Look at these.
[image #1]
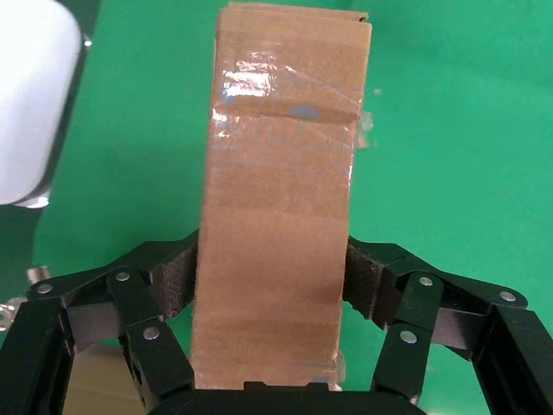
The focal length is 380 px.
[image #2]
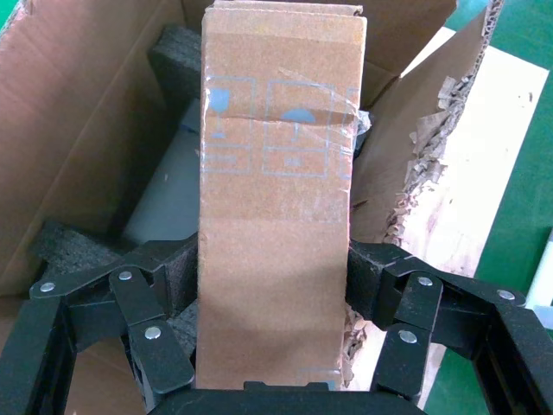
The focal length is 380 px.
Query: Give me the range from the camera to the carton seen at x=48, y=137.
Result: approx. 31.8 centimetres
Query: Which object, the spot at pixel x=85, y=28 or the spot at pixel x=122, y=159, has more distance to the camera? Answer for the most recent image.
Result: the spot at pixel x=122, y=159
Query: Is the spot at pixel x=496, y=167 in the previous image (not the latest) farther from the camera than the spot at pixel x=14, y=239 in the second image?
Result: yes
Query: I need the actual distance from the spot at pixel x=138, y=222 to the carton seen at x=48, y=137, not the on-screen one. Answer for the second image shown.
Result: approx. 17.0 centimetres
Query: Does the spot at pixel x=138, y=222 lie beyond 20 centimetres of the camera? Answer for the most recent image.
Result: yes
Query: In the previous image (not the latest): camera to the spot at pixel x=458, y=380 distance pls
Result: approx. 41.4 centimetres
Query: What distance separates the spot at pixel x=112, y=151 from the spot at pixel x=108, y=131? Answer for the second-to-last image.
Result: approx. 2.4 centimetres
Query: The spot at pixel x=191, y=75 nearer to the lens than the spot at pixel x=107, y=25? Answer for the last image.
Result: no
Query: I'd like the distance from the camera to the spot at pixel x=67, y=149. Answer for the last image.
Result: approx. 35.0 centimetres
